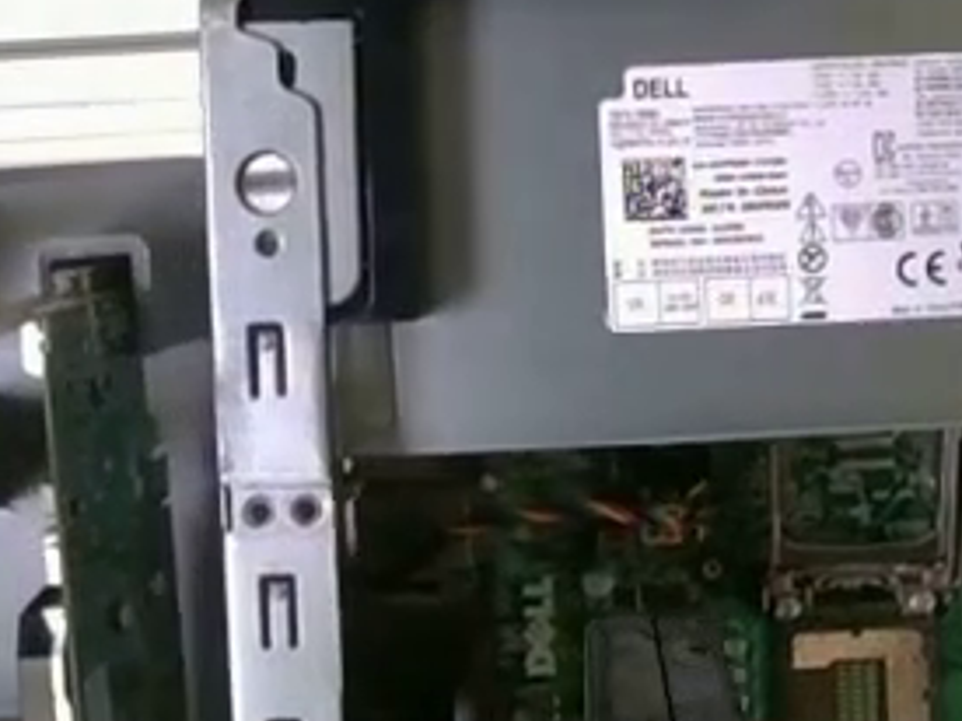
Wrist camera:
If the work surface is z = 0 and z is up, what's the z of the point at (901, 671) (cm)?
0.0 cm.
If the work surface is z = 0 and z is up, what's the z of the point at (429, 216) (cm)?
15.0 cm.
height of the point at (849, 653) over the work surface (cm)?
0.0 cm.
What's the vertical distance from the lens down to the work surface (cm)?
37.1 cm.
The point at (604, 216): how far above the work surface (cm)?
14.8 cm.
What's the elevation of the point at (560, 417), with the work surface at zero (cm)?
14.8 cm.
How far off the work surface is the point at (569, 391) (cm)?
14.8 cm.
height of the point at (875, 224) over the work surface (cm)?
14.7 cm.
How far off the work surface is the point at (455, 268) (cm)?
14.9 cm.
